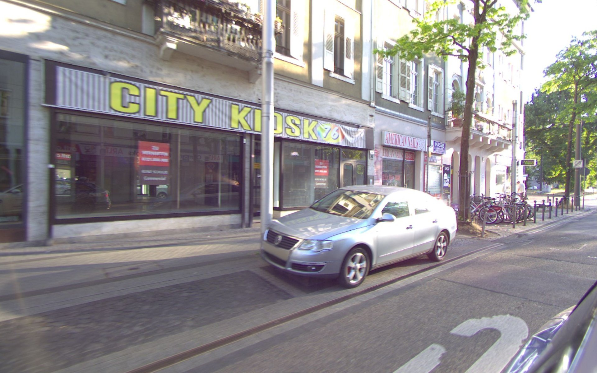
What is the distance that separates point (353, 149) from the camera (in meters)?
13.3

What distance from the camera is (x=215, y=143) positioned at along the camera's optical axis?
15.0 meters

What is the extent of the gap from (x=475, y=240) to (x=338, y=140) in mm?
5299

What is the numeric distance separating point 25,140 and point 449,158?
18.6m

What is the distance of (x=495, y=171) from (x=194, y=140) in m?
21.5

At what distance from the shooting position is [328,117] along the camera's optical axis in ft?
35.6

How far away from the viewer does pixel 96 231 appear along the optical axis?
6572mm

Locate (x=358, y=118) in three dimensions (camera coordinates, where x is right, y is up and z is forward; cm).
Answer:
(256, 245, 1225)

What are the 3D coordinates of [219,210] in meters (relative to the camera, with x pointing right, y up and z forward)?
(-2.03, -0.73, 8.39)

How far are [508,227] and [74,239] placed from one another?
12.6m

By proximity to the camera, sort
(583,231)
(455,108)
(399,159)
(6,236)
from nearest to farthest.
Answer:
(6,236) < (583,231) < (399,159) < (455,108)

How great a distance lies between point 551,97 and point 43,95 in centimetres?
6269

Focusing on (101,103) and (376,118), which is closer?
(101,103)

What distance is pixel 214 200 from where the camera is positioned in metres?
14.9

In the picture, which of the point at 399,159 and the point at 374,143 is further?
the point at 399,159

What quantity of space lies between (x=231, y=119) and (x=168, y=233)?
331 centimetres

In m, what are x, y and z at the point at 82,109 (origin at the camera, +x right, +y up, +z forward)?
(-4.30, 1.43, 6.27)

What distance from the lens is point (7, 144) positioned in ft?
21.5

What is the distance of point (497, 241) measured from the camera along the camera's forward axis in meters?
8.43

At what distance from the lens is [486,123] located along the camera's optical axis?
21.4 meters

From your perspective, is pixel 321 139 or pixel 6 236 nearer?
pixel 6 236

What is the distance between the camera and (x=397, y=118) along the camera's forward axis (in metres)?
14.5

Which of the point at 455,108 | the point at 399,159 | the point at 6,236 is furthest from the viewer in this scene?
the point at 455,108
